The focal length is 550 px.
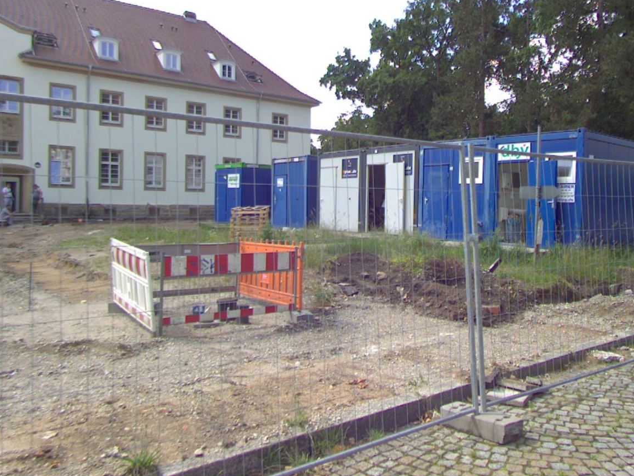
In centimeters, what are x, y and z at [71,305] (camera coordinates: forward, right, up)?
(918, -404, -106)

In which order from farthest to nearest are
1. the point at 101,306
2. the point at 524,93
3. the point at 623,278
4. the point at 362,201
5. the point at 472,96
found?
1. the point at 472,96
2. the point at 524,93
3. the point at 362,201
4. the point at 623,278
5. the point at 101,306

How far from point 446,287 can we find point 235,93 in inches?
1372

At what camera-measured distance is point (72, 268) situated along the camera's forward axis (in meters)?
14.7

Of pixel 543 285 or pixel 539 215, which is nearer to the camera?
pixel 543 285

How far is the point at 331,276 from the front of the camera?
34.5 ft

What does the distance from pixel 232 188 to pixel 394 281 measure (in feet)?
55.2

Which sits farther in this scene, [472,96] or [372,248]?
[472,96]

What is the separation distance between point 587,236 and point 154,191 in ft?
102

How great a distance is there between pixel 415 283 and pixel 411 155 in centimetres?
752

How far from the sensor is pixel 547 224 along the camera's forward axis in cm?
1268

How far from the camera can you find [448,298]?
8712 mm

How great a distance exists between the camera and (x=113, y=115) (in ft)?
118

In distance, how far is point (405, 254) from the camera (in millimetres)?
11386

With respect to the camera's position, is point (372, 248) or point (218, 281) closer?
point (218, 281)

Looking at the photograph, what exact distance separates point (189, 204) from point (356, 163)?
2374cm

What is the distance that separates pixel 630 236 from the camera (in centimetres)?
1368

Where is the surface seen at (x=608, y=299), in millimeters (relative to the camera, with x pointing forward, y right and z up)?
(8435, 4510, -900)

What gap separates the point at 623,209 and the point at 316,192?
10727 mm

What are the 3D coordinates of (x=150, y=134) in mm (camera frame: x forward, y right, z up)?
(37485, -11341, 6834)

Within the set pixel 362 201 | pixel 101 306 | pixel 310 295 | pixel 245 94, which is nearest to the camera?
pixel 101 306

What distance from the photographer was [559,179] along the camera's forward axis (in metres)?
12.5

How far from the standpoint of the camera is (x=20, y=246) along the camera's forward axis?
2087 cm
